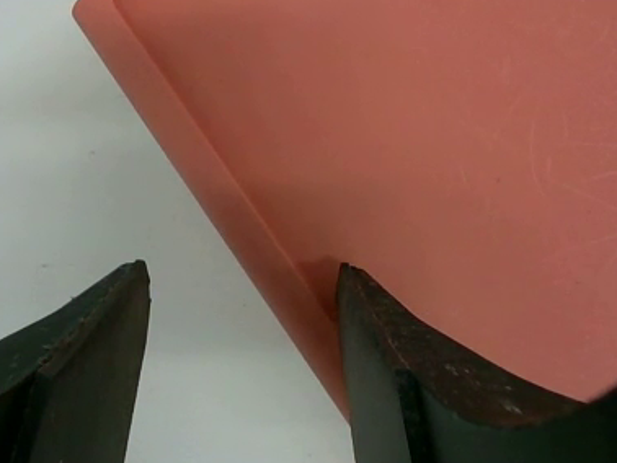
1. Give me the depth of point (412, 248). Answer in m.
Roughly 0.151 metres from the viewpoint.
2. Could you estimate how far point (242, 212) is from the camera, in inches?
Depth: 6.1 inches.
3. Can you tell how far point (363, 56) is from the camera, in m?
It's about 0.145 metres away.
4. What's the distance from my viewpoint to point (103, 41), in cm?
Roughly 15.4 centimetres.
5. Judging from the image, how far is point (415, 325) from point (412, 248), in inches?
Approximately 1.8 inches.
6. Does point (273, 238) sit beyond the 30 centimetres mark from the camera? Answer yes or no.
no
